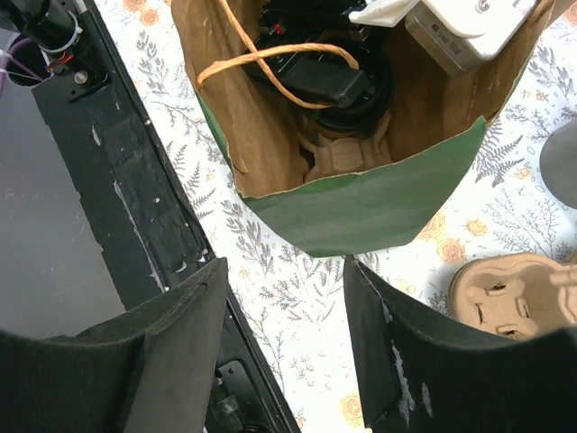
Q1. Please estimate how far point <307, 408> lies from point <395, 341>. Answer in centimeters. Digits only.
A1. 35.9

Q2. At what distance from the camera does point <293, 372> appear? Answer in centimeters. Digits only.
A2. 39.6

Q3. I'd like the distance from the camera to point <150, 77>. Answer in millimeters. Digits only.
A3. 480

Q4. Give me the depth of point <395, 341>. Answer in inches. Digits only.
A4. 3.1

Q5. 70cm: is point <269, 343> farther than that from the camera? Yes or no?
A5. No.

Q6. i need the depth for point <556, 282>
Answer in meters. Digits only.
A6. 0.323

